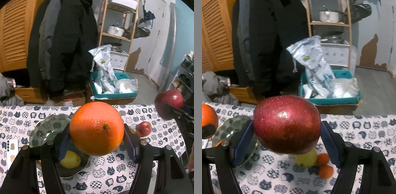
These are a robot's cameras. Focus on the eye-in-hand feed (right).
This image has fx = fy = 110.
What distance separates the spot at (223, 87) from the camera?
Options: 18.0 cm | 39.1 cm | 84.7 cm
84.7 cm

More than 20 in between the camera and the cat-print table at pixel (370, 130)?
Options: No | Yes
No

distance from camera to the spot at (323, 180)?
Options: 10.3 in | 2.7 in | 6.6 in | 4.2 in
10.3 in

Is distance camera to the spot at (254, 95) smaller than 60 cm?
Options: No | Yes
No

